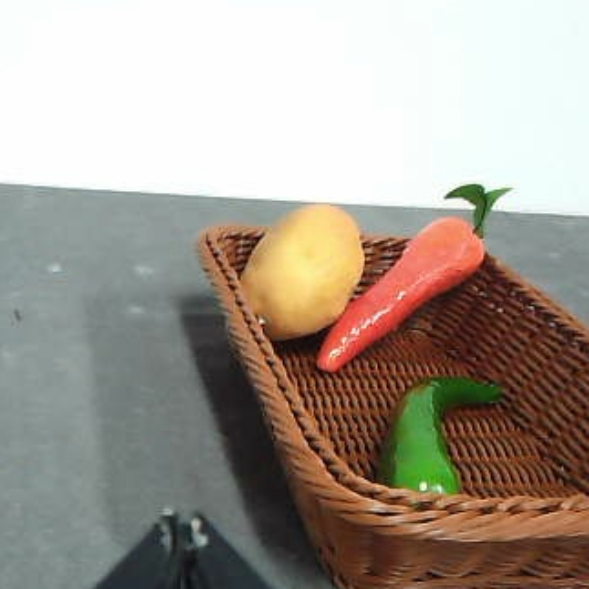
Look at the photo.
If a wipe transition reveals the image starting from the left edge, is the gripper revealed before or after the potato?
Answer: before
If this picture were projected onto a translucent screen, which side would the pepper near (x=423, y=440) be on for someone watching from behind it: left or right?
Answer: left
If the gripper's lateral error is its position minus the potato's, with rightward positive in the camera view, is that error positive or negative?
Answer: negative
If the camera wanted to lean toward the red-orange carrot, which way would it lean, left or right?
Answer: right
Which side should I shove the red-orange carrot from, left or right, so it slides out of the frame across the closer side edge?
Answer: left
